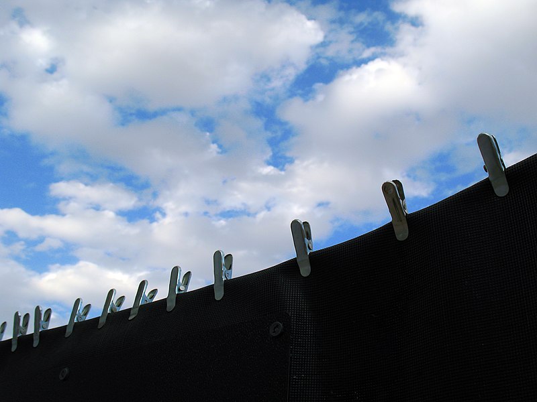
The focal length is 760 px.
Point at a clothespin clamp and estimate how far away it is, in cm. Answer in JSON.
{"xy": [493, 163], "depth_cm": 109.9}
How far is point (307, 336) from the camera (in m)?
1.21
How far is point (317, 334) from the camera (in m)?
1.21
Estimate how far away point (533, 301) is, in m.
1.02
